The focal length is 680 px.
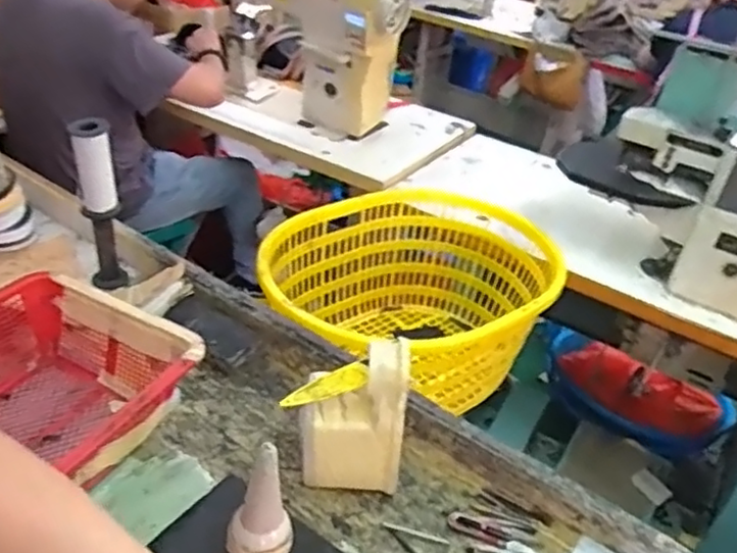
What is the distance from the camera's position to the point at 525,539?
0.848 metres

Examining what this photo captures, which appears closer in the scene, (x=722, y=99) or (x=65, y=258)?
(x=65, y=258)

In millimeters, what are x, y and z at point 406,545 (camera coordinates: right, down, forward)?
(47, 329, 829)

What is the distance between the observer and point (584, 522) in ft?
2.731

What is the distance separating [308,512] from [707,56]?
1170 millimetres

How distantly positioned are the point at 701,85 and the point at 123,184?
139.2 centimetres

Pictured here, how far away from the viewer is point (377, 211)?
4.975ft

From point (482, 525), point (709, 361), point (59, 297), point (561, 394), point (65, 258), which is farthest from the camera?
point (561, 394)

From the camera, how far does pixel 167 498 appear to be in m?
0.855

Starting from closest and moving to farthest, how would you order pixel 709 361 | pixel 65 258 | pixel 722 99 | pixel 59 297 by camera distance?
pixel 59 297, pixel 65 258, pixel 722 99, pixel 709 361

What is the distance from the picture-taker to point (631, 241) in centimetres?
151.8

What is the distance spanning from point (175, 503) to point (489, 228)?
37.86 inches

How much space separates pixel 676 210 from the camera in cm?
142.3

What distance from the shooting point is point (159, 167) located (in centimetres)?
185.1

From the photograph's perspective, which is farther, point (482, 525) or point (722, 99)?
point (722, 99)

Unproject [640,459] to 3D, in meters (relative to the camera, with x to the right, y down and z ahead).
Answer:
(0.717, 0.483, 1.786)

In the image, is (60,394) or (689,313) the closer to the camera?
(60,394)

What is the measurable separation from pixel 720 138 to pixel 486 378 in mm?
658

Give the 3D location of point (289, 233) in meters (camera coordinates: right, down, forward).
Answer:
(-0.157, -0.086, 1.344)

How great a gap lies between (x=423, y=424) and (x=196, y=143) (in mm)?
1685

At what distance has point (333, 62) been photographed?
5.876 ft

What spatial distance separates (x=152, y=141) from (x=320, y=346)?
1.532 meters

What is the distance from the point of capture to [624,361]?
6.325 ft
